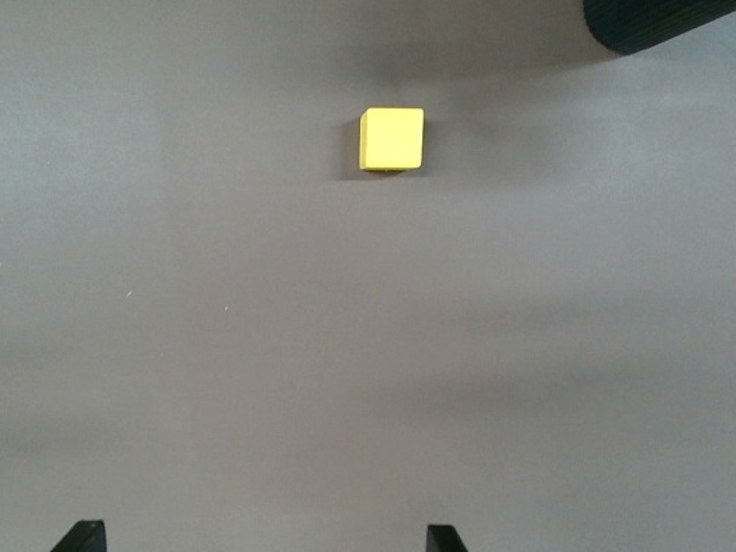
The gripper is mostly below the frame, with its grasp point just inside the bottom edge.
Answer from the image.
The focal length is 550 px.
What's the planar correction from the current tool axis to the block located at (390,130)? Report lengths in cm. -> 8.7 to the right, then 20.6 up
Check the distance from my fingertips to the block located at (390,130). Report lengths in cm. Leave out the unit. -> 40.4
